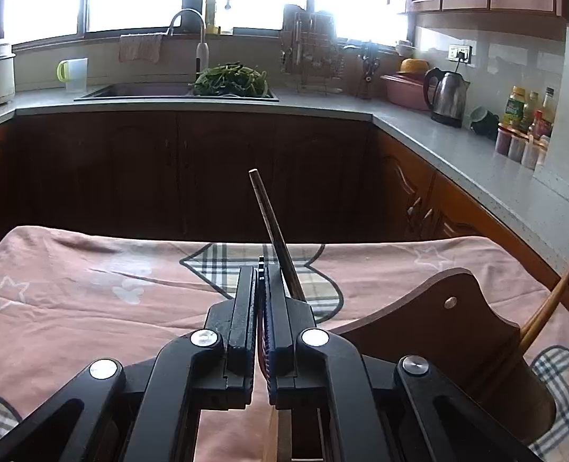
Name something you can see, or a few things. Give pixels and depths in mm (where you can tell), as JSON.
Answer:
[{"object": "grey counter", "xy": [482, 172], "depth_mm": 682}, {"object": "wooden utensil holder", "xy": [456, 320], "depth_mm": 136}, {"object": "sink", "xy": [175, 90]}, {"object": "kettle", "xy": [445, 98], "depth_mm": 1150}]

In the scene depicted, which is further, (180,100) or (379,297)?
(180,100)

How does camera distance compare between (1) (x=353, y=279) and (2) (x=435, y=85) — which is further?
(2) (x=435, y=85)

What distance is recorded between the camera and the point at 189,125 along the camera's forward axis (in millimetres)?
1065

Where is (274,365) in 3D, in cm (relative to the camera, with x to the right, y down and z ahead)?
(-0.2, 3.3, 7.5)

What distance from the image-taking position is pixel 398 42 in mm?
1563

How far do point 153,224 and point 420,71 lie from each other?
1.423 m

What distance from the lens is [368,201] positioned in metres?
1.175

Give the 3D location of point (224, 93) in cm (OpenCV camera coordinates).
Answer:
(-23.1, -53.4, 117.8)

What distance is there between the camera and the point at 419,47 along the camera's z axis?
1.600m

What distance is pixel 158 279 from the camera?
0.359 meters

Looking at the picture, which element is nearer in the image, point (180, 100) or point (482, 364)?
point (482, 364)

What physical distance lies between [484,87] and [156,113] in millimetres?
1349

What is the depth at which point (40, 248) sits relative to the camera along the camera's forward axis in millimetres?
355

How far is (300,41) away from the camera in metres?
1.278

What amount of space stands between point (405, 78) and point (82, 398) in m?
1.642

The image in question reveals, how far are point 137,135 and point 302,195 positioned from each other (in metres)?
0.663

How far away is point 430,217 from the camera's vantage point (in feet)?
2.628
